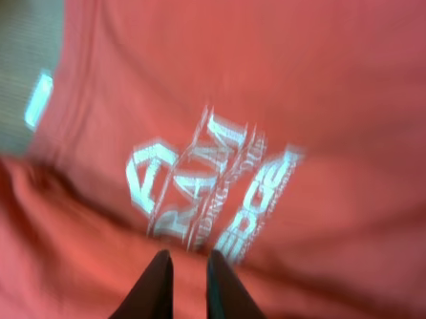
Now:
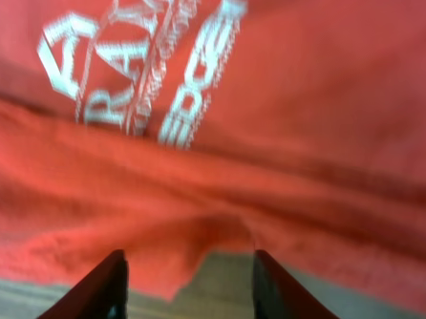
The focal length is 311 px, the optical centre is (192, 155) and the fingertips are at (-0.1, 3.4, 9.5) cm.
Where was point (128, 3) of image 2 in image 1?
[204, 144]
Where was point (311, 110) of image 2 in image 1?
[355, 243]
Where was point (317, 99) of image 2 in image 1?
[361, 235]
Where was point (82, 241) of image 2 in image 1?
out of view
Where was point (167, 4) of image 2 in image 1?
[237, 147]
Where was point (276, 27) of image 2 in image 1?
[328, 172]
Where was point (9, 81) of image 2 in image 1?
[98, 191]
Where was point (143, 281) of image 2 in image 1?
out of view
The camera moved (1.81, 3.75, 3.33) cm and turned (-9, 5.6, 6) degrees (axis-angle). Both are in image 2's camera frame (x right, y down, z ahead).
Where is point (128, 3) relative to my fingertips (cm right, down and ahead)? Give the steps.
Match in image 1: (204, 144)
Lens distortion: small
With the camera's turn undone = (204, 144) rotated by (9, -5.6, -6) degrees = (170, 95)
Parallax in y = 95 - 3 = 92 px
Pixels from centre = 95 - 155 = -60 px
Depth = (focal length × move down - pixels from centre × move ahead) / parallax = (311 × 3.75 - (-60) × 3.33) / 92 = (1166.25 - (-199.8)) / 92 = 1366.05 / 92 = 14.8 cm
Right of the camera = (x - centre x) × depth / focal length = (128 - 192) × 14.8 / 311 = -3.0 cm
Down from the camera = (y - centre y) × depth / focal length = (3 - 155) × 14.8 / 311 = -7.2 cm
From the fingertips = (right, down, depth) - fingertips = (-3.0, -7.2, 14.8) - (-0.1, 3.4, 9.5) = (-2.9, -10.6, 5.3) cm
Would closing now pinch that exact spot? no
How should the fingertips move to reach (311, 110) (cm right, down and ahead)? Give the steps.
Match in image 1: (355, 243)
Lens distortion: small
With the camera's turn undone = (355, 243) rotated by (9, -5.6, -6) degrees = (320, 175)
Parallax in y = 175 - 110 = 65 px
Pixels from centre = 175 - 155 = 20 px
Depth = (focal length × move down - pixels from centre × move ahead) / parallax = (311 × 3.75 - 20 × 3.33) / 65 = (1166.25 - 66.6) / 65 = 1099.65 / 65 = 16.9 cm
Right of the camera = (x - centre x) × depth / focal length = (311 - 192) × 16.9 / 311 = 6.5 cm
Down from the camera = (y - centre y) × depth / focal length = (110 - 155) × 16.9 / 311 = -2.4 cm
From the fingertips = (right, down, depth) - fingertips = (6.5, -2.4, 16.9) - (-0.1, 3.4, 9.5) = (6.6, -5.8, 7.4) cm
Would closing now pinch that exact spot? no
